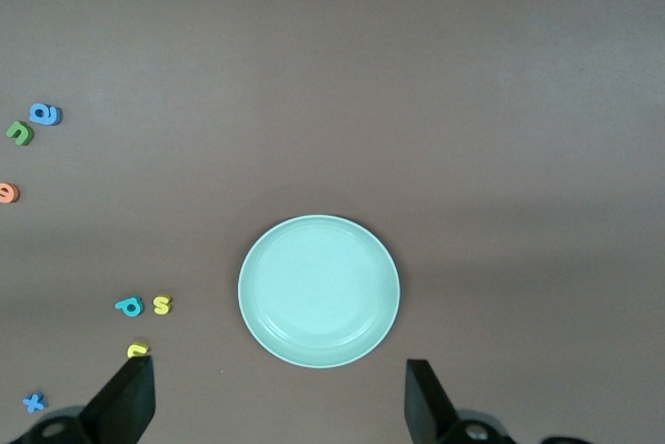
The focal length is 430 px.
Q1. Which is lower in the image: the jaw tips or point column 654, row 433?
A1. Point column 654, row 433.

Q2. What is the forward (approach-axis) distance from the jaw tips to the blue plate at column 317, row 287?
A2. 0.38 m.

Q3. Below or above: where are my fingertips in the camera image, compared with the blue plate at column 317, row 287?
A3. Below.

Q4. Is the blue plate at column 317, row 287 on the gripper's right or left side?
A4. Right.

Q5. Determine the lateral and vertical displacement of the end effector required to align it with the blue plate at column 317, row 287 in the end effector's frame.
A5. 0.02 m right; 0.08 m down.

